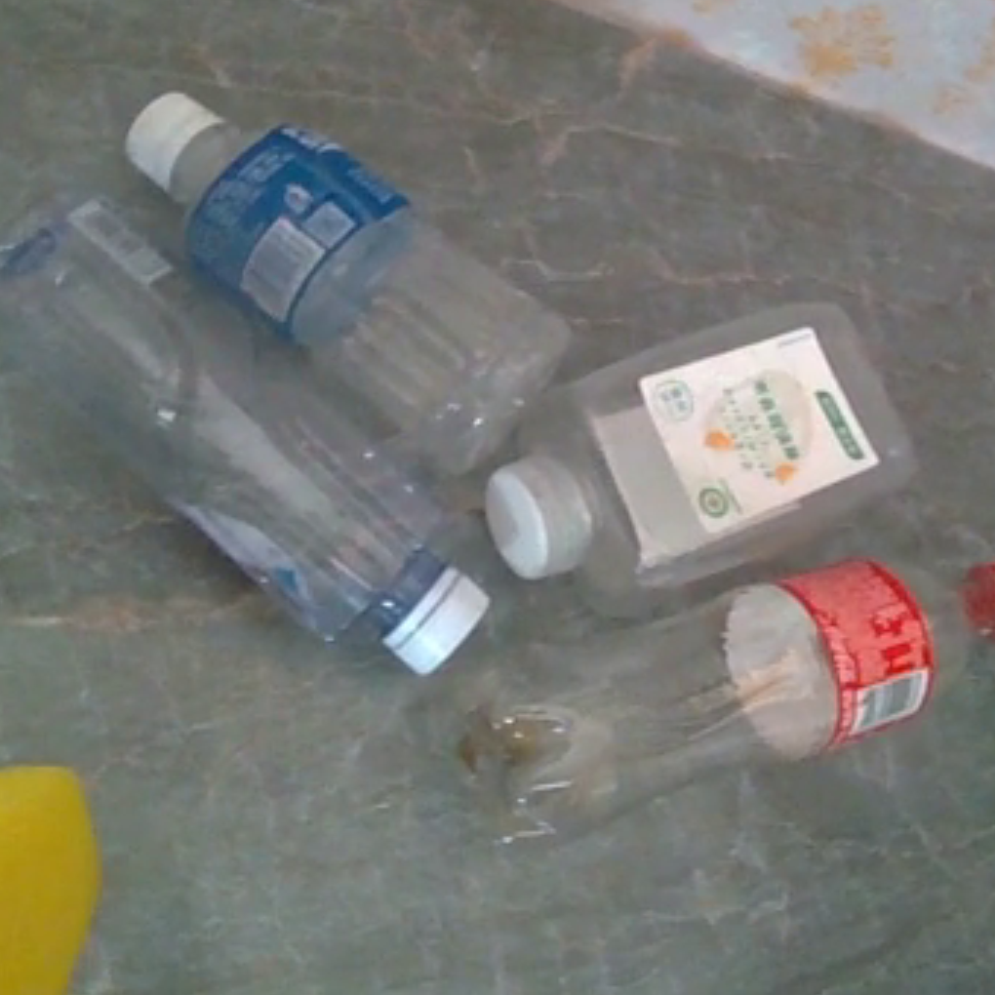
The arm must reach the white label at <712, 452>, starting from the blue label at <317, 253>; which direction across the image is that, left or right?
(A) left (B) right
B
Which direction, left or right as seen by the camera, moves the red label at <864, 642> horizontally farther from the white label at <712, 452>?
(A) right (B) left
A
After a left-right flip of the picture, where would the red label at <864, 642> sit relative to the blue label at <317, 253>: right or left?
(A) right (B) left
B
